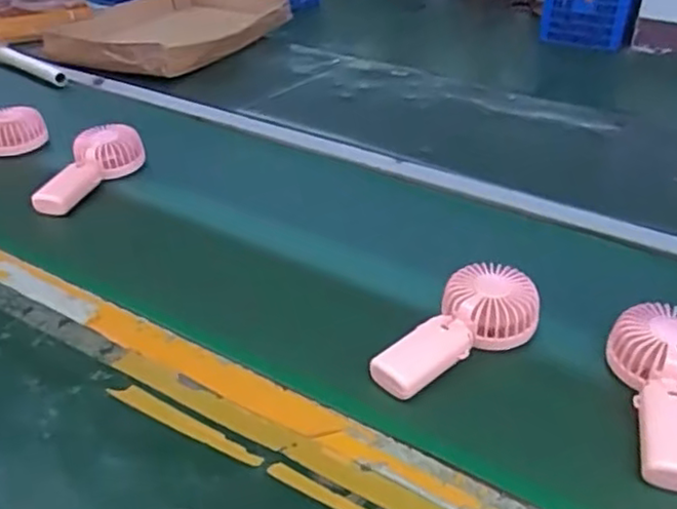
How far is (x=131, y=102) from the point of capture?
3.695 feet

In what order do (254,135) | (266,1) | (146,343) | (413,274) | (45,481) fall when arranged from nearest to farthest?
(45,481)
(146,343)
(413,274)
(254,135)
(266,1)

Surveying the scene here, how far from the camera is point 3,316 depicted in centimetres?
64.5

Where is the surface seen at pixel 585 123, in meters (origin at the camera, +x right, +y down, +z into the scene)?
(0.392, -0.208, 1.089)

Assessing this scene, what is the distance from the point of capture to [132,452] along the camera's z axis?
512mm

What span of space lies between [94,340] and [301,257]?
0.251m

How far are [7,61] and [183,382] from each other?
91.4cm

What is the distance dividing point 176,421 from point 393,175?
480 millimetres

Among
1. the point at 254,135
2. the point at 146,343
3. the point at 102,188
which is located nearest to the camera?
the point at 146,343

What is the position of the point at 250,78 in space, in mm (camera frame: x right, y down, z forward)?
(-159, -318, 1242)

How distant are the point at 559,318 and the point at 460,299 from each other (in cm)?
9.8

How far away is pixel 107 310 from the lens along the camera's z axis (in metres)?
0.657

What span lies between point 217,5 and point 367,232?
3.208ft

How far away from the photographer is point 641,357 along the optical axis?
0.577 m

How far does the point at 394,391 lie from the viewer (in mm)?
566

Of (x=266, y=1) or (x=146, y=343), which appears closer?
(x=146, y=343)

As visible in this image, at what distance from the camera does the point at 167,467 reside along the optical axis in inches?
19.67

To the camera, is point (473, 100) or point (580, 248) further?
point (473, 100)

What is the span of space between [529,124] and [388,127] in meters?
0.224

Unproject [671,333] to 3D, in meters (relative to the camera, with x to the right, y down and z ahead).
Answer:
(0.281, 0.066, 0.580)

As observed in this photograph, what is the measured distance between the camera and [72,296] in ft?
2.223

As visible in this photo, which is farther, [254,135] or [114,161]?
[254,135]

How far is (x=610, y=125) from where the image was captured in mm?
1080
